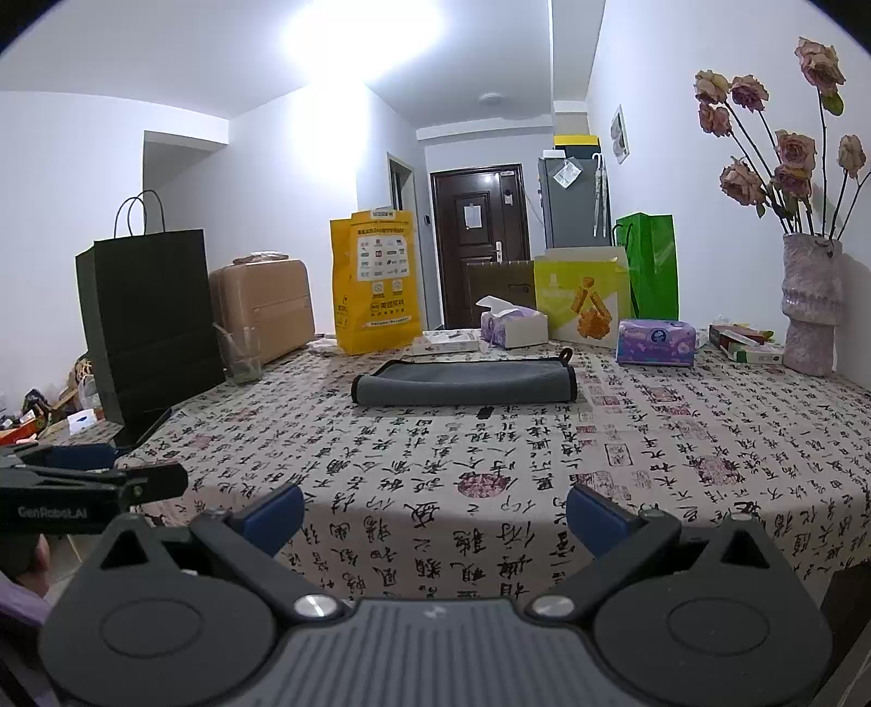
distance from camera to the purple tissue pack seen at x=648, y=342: 0.59 metres.
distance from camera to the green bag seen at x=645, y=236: 0.69 metres.
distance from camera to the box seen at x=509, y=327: 0.78 metres.
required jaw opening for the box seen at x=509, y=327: 0.09 metres.
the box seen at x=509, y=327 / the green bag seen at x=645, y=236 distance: 0.34 metres.
